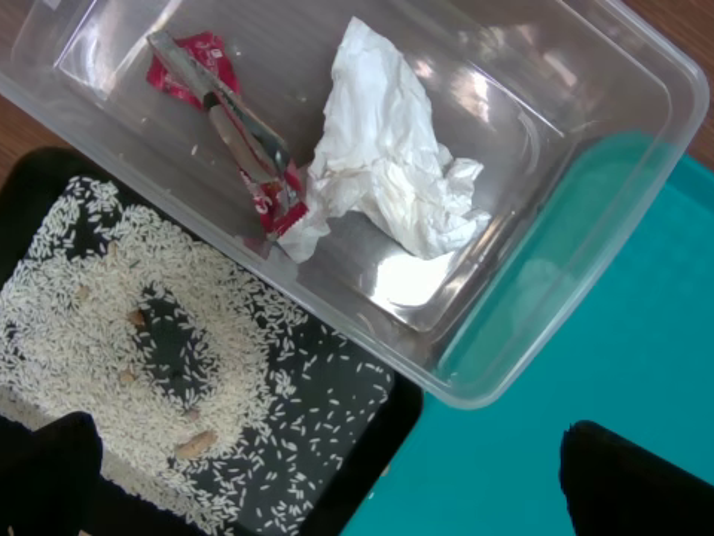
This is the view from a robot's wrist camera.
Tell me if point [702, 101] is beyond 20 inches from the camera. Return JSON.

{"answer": false}

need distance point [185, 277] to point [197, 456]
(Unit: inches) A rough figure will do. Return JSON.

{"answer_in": 5}

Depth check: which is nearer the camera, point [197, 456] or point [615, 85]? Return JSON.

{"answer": "point [615, 85]"}

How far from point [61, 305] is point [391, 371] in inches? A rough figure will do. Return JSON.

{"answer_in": 9}

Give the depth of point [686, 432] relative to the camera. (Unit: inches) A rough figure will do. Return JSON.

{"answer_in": 13}

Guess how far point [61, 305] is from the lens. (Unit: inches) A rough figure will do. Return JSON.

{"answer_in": 12}

